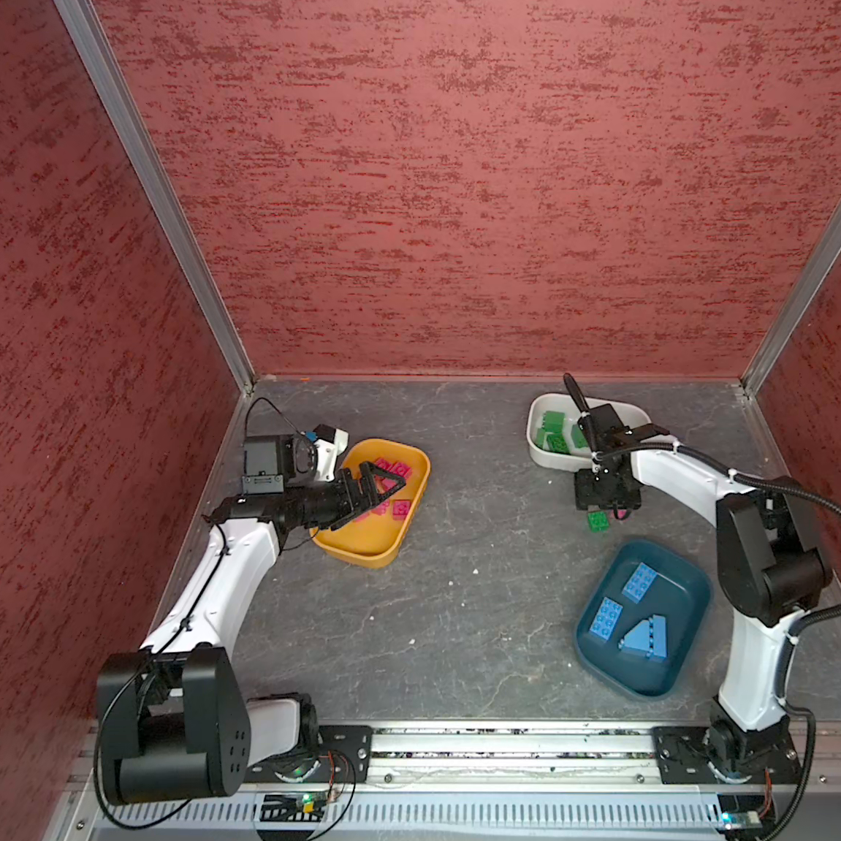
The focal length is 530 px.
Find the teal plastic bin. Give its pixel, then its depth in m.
(681, 590), 0.915 m
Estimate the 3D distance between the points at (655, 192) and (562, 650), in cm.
79.9
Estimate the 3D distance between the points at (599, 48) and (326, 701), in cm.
104.5
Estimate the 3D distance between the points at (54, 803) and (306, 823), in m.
0.34
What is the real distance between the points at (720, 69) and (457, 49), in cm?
39.5
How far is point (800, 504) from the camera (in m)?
0.55
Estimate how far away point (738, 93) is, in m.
0.82
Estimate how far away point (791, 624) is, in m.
0.56
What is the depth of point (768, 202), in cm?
95.9
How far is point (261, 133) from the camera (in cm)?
86.3
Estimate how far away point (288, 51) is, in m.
0.77
